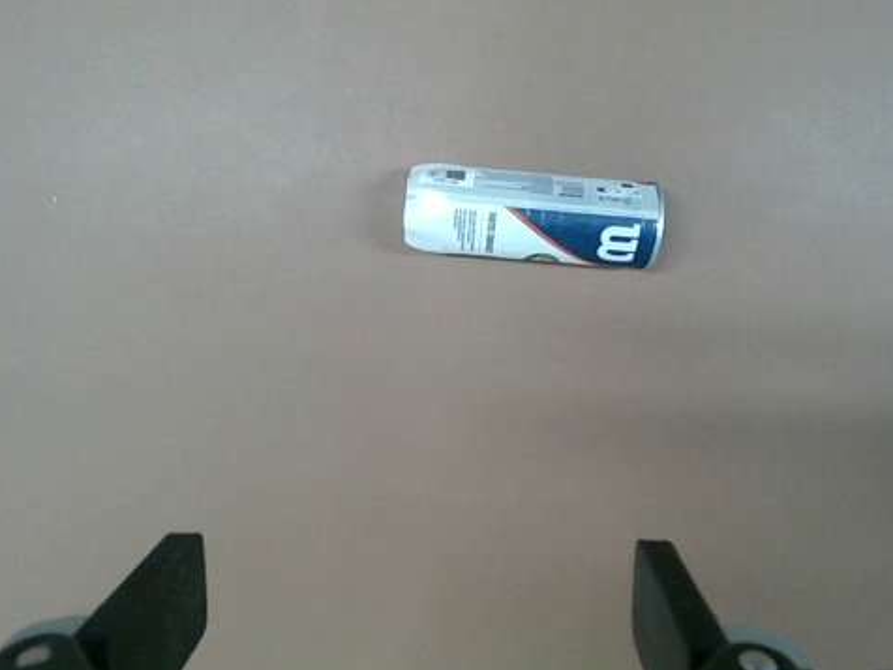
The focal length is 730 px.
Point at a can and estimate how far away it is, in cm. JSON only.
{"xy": [584, 222], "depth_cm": 58.9}
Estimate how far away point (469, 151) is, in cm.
65.6
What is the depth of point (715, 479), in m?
0.693
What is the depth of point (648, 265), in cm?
61.4
